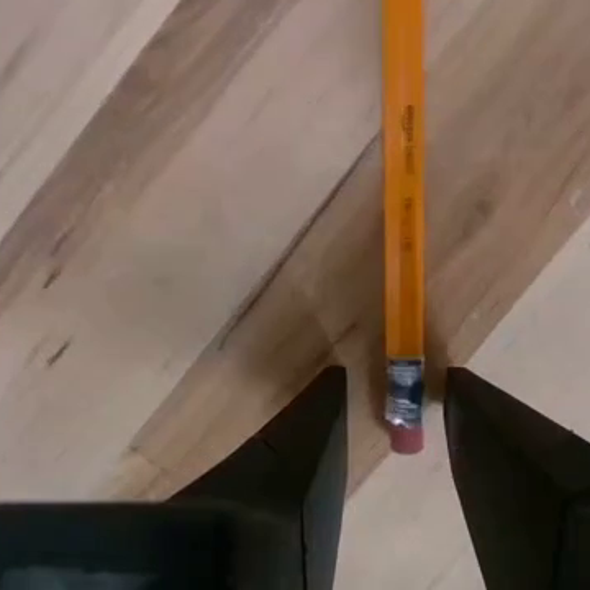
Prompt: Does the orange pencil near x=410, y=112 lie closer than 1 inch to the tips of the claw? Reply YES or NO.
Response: NO

